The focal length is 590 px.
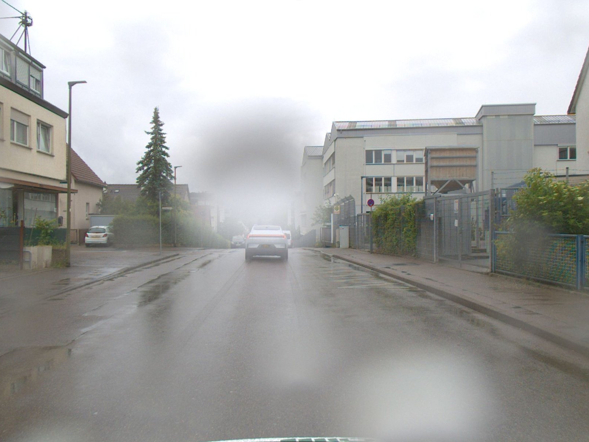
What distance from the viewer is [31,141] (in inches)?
1041

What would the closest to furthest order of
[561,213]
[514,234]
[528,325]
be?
[528,325] < [561,213] < [514,234]

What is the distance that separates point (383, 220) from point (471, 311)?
66.3ft

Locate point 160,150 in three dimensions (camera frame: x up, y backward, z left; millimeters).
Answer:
(5694, -50603, 11422)

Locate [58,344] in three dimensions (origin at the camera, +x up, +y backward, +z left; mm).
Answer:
(-1554, -7871, 3115)

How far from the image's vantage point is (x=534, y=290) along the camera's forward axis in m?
12.4

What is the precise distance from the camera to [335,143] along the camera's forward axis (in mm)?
76337

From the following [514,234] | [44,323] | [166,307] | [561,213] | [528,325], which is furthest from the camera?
[514,234]

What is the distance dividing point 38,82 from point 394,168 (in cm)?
4982

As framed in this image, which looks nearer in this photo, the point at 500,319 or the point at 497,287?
the point at 500,319

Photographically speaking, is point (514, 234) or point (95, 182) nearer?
point (514, 234)

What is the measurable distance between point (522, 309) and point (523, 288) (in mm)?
3134

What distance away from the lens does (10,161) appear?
24095 mm

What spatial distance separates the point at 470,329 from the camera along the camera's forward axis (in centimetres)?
871

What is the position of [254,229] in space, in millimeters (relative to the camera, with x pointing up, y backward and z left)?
(-362, -27186, 1843)

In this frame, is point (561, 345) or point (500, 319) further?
point (500, 319)

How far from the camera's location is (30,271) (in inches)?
728

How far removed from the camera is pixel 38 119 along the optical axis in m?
27.1

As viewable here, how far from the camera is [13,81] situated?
84.1 feet

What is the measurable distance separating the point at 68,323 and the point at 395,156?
214 feet

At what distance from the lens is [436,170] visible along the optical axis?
29164 millimetres

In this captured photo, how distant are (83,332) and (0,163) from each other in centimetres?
1716

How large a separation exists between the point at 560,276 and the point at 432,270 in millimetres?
5871
